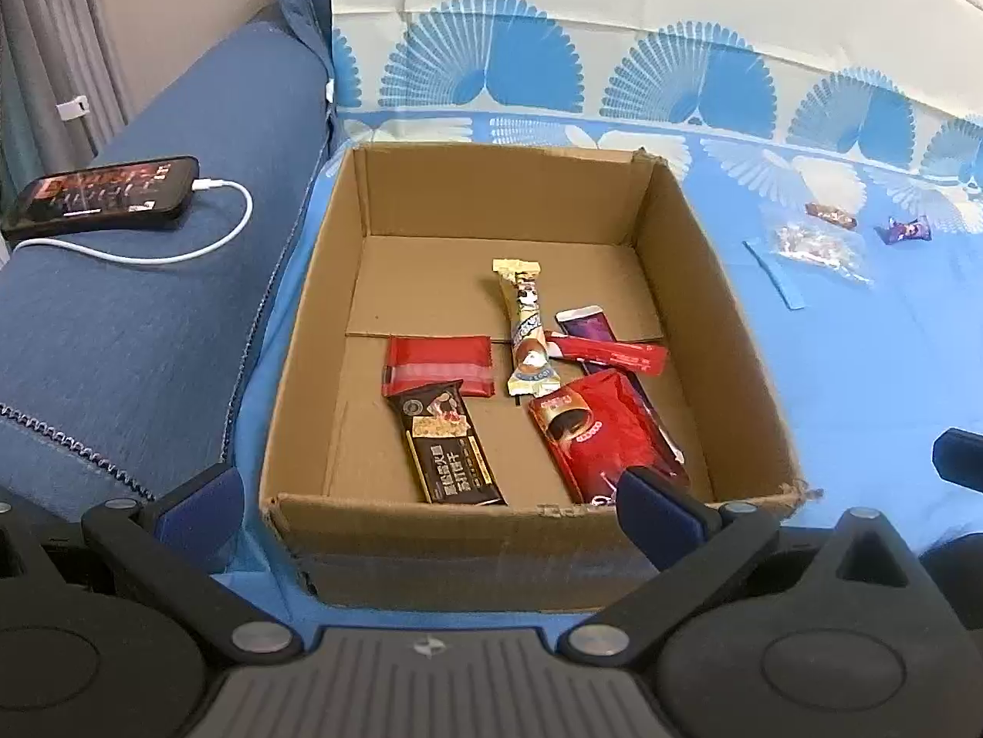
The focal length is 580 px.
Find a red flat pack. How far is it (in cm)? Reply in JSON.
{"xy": [438, 365], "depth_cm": 43.4}
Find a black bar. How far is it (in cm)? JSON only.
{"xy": [450, 445], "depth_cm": 37.1}
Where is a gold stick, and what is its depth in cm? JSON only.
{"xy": [527, 329], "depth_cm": 43.2}
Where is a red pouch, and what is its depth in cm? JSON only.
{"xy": [604, 433], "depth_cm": 37.7}
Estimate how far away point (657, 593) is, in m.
0.068
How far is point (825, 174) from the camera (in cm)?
67.7
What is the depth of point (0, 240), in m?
0.720
